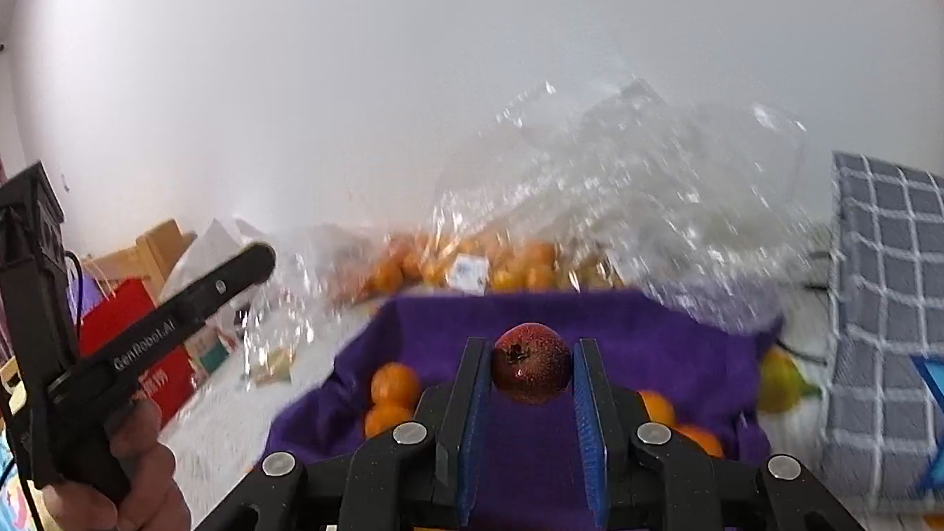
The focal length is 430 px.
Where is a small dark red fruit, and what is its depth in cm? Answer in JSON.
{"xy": [532, 366], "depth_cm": 11.4}
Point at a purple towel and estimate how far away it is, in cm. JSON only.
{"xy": [704, 370], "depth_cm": 28.7}
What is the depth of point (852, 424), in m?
0.19
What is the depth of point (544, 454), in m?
0.26
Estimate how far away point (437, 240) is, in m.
0.51
